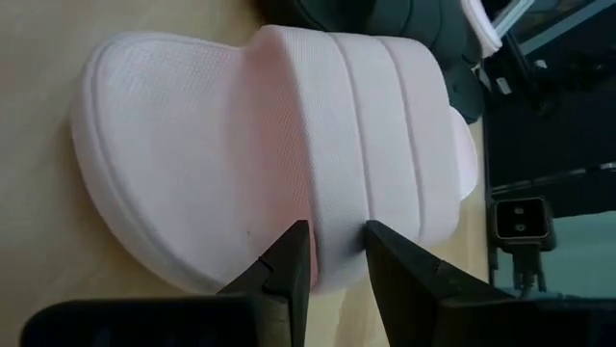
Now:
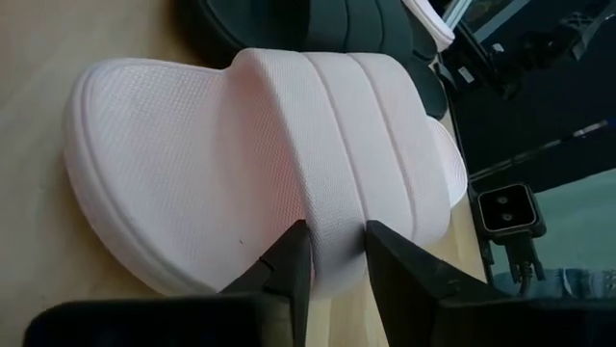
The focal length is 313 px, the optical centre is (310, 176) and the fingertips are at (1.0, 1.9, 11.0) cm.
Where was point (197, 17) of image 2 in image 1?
out of view
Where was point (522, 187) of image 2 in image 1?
[540, 201]
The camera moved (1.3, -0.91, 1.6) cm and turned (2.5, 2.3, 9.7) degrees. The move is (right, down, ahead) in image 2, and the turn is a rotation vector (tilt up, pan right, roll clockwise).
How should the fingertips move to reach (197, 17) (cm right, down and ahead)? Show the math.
Match in image 1: out of view, so can't triangulate
Estimated depth ≈ 14.1 cm
Right of the camera = (x − centre x) × depth ÷ focal length = (197 − 310) × 14.1 ÷ 313 = -5.1 cm
Down from the camera = (y − centre y) × depth ÷ focal length = (17 − 176) × 14.1 ÷ 313 = -7.2 cm
From the fingertips = (right, down, depth) − fingertips = (-5.1, -7.2, 14.1) − (1.0, 1.9, 11.0) = (-6.1, -9.1, 3.1) cm
Would the fingertips close on that exact spot? no
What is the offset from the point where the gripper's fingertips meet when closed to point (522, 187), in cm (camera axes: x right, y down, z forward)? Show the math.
Match in image 1: (540, 201)
Lens distortion: small
Corrected for the turn = (540, 201) rotated by (-2.5, -2.3, -9.7) degrees = (524, 177)
Parallax in y = 177 − 187 = -10 px
Pixels from centre = 177 − 176 = 1 px
Depth = (focal length × move down − pixels from centre × move ahead) ÷ parallax = (313 × (-0.91) − 1 × 1.6) ÷ (-10) = (-284.83 − 1.6) ÷ (-10) = -286.43 ÷ (-10) = 28.6 cm
Right of the camera ≈ 19.6 cm
Down from the camera ≈ 1.0 cm
From the fingertips = (right, down, depth) − fingertips = (19.6, 1.0, 28.6) − (1.0, 1.9, 11.0) = (18.6, -0.9, 17.6) cm
Would the fingertips close on that exact spot? no
